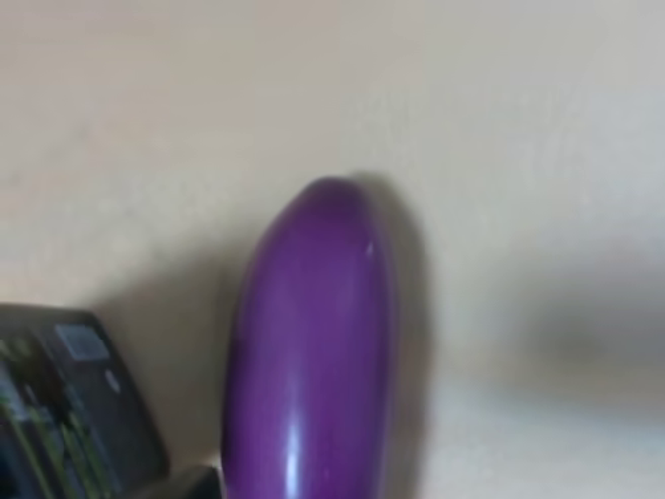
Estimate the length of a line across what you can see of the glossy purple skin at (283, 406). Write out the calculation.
Physical size ~ 4.6 cm
Endpoints: (226, 403), (388, 414)
Size in the image = sqrt((388 - 226)**2 + (414 - 403)**2) = 162 px
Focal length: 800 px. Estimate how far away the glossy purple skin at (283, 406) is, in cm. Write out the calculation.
Depth = focal length * physical size / size in the image = 800 * 4.6 / 162 = 22.7 cm
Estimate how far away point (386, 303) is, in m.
0.238
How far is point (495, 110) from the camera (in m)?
0.277
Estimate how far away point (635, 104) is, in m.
0.281
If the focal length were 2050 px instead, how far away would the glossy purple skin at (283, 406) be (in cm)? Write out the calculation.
Depth = focal length * physical size / size in the image = 2050 * 4.6 / 162 = 58.2 cm
